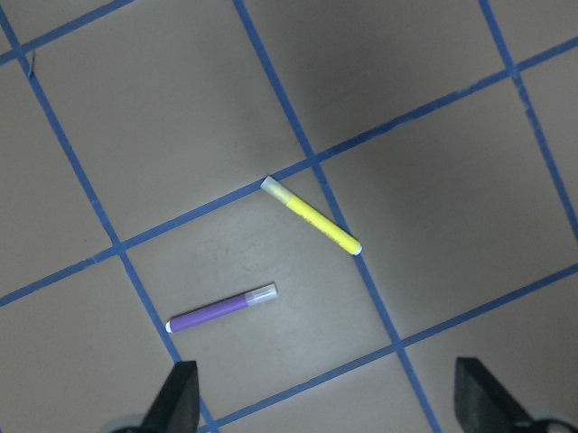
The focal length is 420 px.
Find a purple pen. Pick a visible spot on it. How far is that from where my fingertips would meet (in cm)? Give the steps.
Where the fingertips would meet: pixel (323, 368), depth ≈ 16.0 cm
Purple pen: pixel (251, 298), depth ≈ 48.0 cm
Ahead = object depth − fingertip depth = 48.0 − 16.0 = 32.0 cm
Right of the fingertips ≈ -5.8 cm
Down from the fingertips ≈ 3.4 cm
Distance = √(ahead² + right² + down²) = √(32.0² + (-5.8)² + 3.4²) = 32.7 cm
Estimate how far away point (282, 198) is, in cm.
46.3
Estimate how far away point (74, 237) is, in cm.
47.7
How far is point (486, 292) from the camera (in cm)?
48.5
